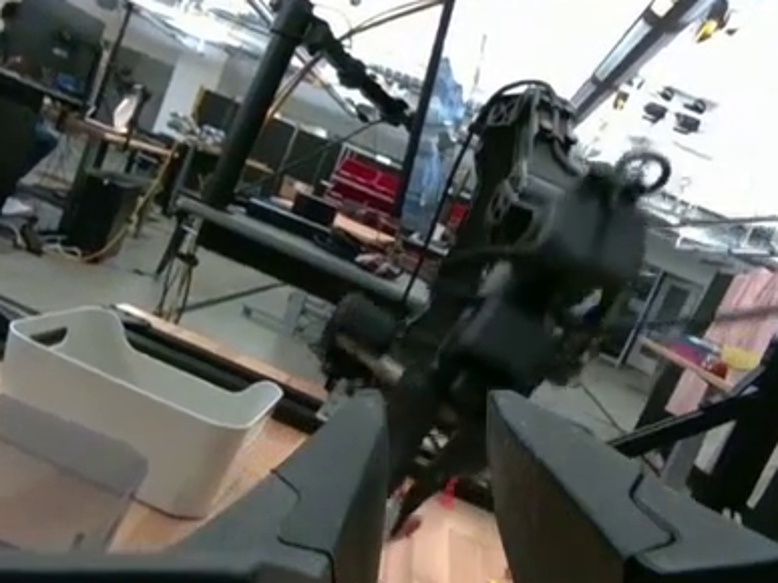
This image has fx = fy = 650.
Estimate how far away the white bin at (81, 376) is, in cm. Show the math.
Real size ≈ 17.8 cm
Edges: (6, 354), (236, 455)
Apparent size = √((236 − 6)² + (455 − 354)²) = 251 px
Distance = focal length × real size ÷ apparent size = 650 × 17.8 ÷ 251 = 46.1 cm
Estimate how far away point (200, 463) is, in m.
0.458
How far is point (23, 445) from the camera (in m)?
0.367
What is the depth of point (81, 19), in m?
3.837
